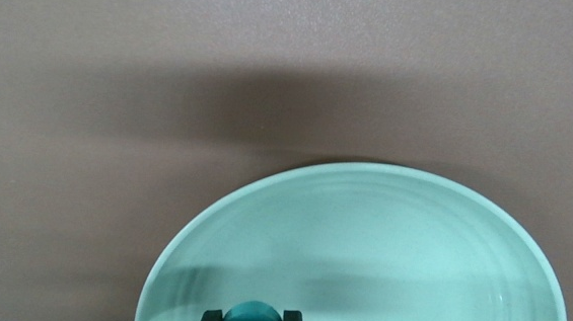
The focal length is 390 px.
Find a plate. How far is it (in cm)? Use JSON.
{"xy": [392, 256], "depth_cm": 18.7}
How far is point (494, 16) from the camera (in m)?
0.157
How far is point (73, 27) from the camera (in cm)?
16.3
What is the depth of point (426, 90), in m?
0.167
